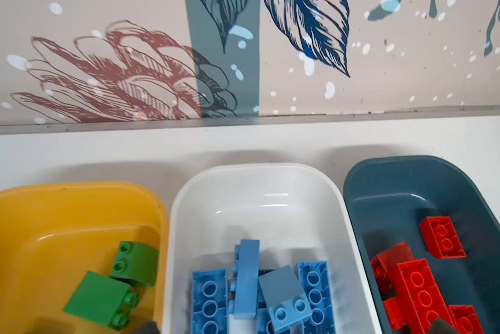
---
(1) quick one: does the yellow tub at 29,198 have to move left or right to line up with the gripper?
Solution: right
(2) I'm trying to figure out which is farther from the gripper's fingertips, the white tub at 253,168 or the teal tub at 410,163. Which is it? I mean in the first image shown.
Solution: the teal tub
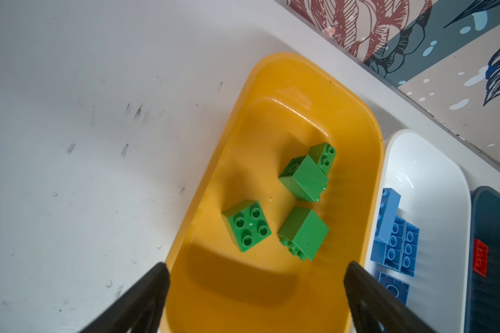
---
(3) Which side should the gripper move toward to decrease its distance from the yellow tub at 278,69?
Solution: right
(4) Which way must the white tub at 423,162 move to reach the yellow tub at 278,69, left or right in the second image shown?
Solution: left
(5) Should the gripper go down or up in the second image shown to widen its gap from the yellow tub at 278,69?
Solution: down
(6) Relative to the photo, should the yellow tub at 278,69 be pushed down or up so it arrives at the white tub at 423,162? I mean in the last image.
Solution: down
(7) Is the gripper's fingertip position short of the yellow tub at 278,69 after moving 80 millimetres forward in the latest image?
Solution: yes
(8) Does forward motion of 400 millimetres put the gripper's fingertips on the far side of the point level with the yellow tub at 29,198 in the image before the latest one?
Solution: yes
